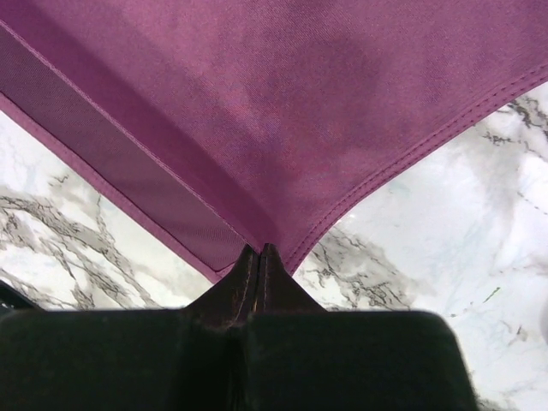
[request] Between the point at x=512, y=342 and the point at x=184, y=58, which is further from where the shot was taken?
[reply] point at x=512, y=342
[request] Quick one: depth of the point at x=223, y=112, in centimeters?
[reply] 15.3
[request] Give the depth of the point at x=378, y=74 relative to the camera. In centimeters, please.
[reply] 13.9
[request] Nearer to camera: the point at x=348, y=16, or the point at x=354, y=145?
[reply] point at x=348, y=16
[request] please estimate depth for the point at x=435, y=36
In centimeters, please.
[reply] 13.0
